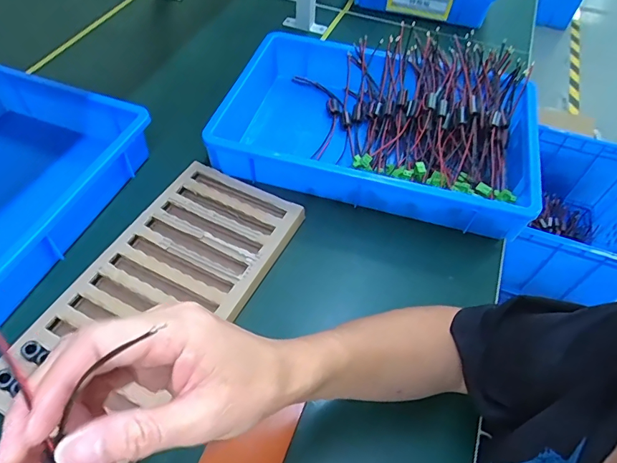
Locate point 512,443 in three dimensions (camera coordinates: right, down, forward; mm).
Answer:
(160, 166, 342)

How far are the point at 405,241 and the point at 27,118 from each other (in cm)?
59.2

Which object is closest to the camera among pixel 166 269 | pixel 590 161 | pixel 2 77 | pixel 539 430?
pixel 539 430

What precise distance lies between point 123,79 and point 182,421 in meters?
0.752

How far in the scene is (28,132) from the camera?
66.0cm

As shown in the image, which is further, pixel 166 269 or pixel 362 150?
pixel 362 150

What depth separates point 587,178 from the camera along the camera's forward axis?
1.215 m

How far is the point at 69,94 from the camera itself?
24.06 inches

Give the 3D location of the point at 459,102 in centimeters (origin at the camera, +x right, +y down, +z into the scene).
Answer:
(22.6, -19.2, 65.4)

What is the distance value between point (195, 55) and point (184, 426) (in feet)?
2.564

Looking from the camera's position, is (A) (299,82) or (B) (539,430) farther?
(A) (299,82)

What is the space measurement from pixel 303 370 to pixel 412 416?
201mm

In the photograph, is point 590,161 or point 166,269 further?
point 590,161

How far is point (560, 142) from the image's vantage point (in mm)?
1172

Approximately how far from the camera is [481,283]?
1.807 ft

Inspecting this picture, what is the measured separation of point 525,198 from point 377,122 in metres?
0.241

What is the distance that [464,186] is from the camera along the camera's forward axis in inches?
22.86

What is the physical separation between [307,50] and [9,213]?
0.501 metres

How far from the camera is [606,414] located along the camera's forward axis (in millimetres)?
277

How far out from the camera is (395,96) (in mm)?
686

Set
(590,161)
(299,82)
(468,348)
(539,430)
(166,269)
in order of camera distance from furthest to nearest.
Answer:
(590,161)
(299,82)
(166,269)
(468,348)
(539,430)

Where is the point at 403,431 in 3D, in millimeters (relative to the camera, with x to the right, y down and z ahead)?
(91, 192, 420)

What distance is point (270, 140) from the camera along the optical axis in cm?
66.3
